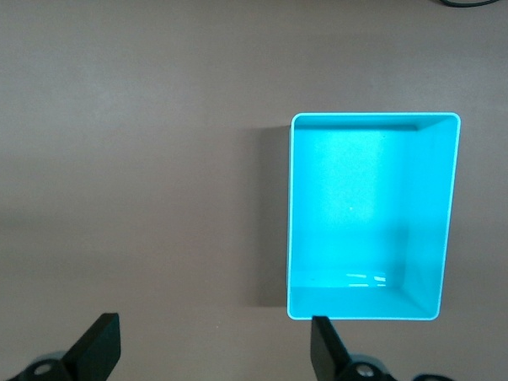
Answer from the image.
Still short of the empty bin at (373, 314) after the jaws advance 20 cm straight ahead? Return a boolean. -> True
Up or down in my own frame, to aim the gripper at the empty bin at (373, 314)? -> Down.
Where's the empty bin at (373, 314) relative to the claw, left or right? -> Right.
